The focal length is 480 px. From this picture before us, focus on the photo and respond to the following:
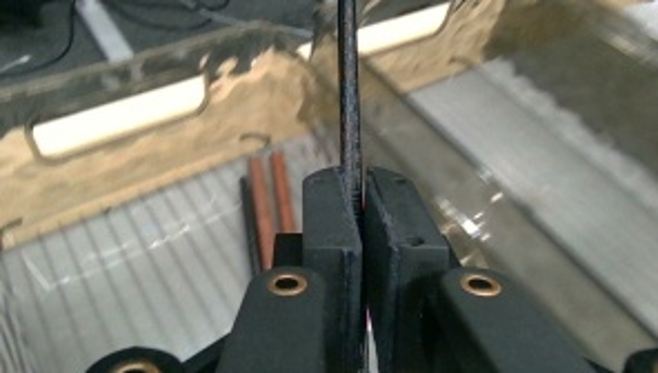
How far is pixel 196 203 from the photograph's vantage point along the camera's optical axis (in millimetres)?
252

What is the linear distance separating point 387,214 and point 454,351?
28 millimetres

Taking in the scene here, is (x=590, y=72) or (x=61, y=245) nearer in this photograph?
(x=61, y=245)

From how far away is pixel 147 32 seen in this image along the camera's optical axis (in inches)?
54.72

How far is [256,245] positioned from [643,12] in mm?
399

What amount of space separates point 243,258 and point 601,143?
9.48 inches

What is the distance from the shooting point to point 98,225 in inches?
9.23

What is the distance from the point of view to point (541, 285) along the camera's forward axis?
18.9 centimetres

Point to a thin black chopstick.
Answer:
(350, 54)

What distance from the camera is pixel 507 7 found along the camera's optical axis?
13.49 inches

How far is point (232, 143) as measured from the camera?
0.27 m

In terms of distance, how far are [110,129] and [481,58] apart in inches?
10.67

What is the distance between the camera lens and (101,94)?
0.681 feet

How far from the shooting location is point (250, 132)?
275mm

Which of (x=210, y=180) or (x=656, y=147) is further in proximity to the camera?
(x=656, y=147)

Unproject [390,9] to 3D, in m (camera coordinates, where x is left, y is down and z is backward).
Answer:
(-0.036, -0.105, -0.286)

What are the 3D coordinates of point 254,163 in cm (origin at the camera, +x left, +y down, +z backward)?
(4.2, -1.3, -27.1)
